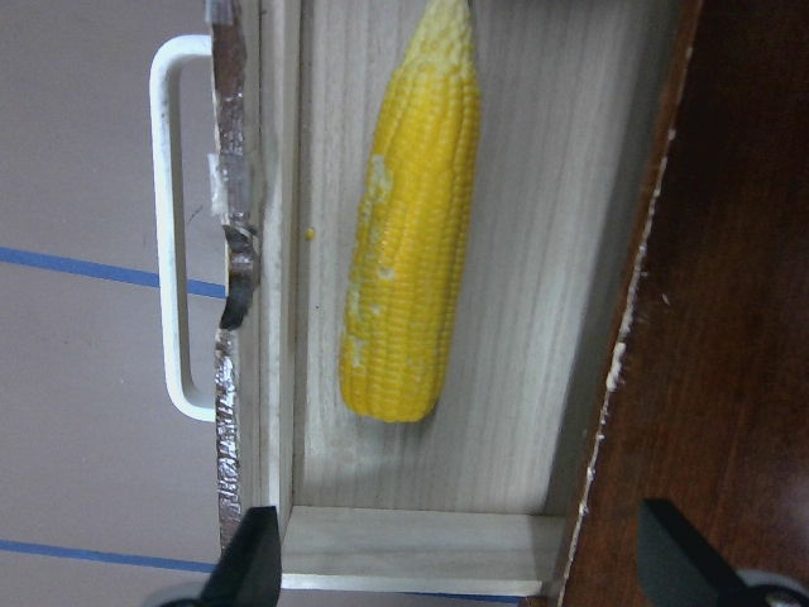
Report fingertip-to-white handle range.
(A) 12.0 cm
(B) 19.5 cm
B
